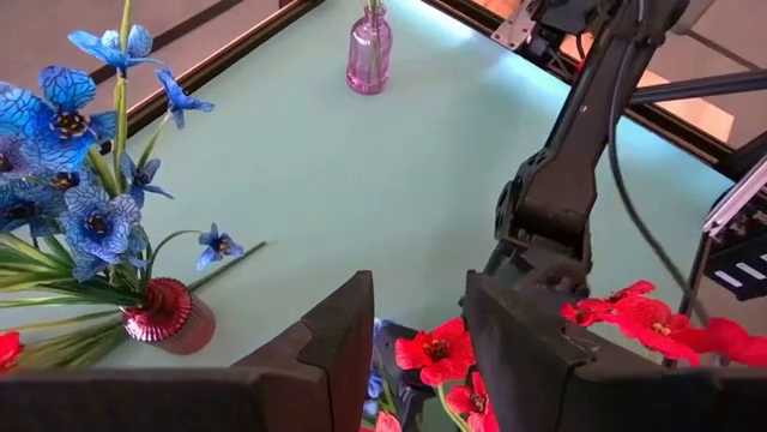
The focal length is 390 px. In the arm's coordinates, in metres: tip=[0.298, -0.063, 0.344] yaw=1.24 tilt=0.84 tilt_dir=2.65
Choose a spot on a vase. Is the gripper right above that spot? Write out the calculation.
Vase: pixel (171, 323)
Spot straight below the gripper: (337, 386)
Error right in the picture ≈ -0.155 m
Error up in the picture ≈ 0.041 m
Picture right, in the arm's axes = (cos(yaw), sin(yaw)) = (cos(1.24), sin(1.24)) = (0.325, 0.946)
Picture up, in the arm's axes = (-sin(yaw), cos(yaw)) = (-0.946, 0.325)
Move = error right × picture right + error up × picture up = -0.155 × (0.325, 0.946) + 0.041 × (-0.946, 0.325) = (-0.089, -0.133) m
Goal = tip + move = (0.298, -0.063) + (-0.089, -0.133) = (0.209, -0.196) m
Distance to move = √((-0.089)² + (-0.133)²) = 0.160 m
Lined up (within 0.02 m)? 0.160 ≥ 0.02, so no
